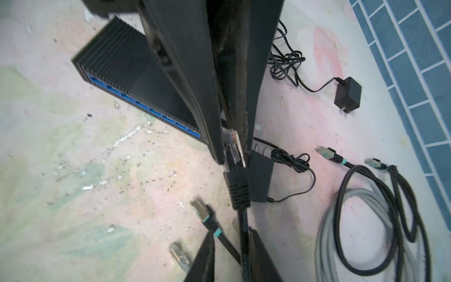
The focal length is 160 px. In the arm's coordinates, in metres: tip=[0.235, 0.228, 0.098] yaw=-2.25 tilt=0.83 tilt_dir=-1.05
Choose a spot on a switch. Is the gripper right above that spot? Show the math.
Switch: at (117, 61)
Going straight down, the gripper lands at: (200, 221)
Offset right in the image ≈ -0.092 m
Offset up in the image ≈ 0.143 m
Image right, in the arm's axes = (cos(yaw), sin(yaw)) = (cos(-2.25), sin(-2.25)) = (-0.628, -0.778)
Image up, in the arm's axes = (-sin(yaw), cos(yaw)) = (0.778, -0.628)
Move = offset right × image right + offset up × image up = -0.092 × (-0.628, -0.778) + 0.143 × (0.778, -0.628) = (0.169, -0.018) m
Target = tip + move = (0.235, 0.228) + (0.169, -0.018) = (0.404, 0.210) m
Length of the move = √(0.169² + (-0.018)²) = 0.170 m
Lined up (within 0.02 m)? 0.170 ≥ 0.02, so no
